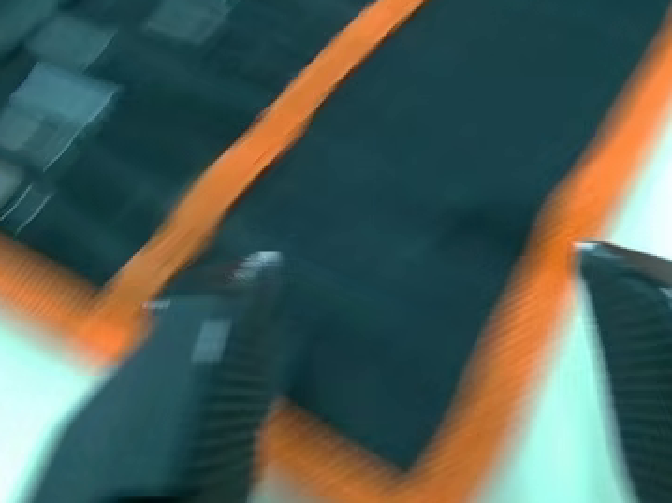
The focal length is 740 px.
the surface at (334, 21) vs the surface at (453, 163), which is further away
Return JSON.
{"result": "surface at (334, 21)"}
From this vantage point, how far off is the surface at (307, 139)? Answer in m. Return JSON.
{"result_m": 0.156}
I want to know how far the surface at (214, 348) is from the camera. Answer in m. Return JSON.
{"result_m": 0.071}
